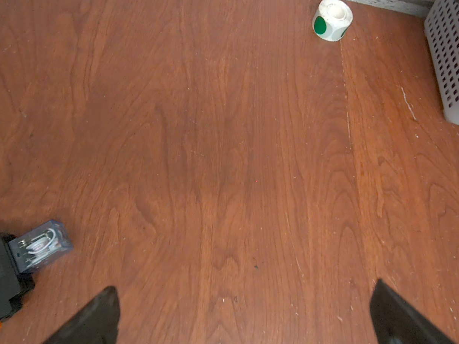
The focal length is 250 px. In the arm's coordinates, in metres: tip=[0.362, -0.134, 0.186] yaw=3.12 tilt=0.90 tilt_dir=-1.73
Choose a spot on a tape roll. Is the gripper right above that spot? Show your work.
Tape roll: pixel (334, 16)
Where the gripper would land: (212, 283)
Error right in the image: about 0.165 m
Error up in the image: about 0.338 m
Image right, in the arm's axes = (cos(yaw), sin(yaw)) = (cos(3.12), sin(3.12)) = (-1.000, 0.022)
Image up, in the arm's axes = (-sin(yaw), cos(yaw)) = (-0.022, -1.000)
Move = error right * image right + error up * image up = 0.165 * (-1.000, 0.022) + 0.338 * (-0.022, -1.000) = (-0.172, -0.334) m
Goal = tip + move = (0.362, -0.134) + (-0.172, -0.334) = (0.190, -0.468) m
Distance to move = sqrt((-0.172)^2 + (-0.334)^2) = 0.376 m
Lined up (within 0.02 m)? 0.376 >= 0.02, so no
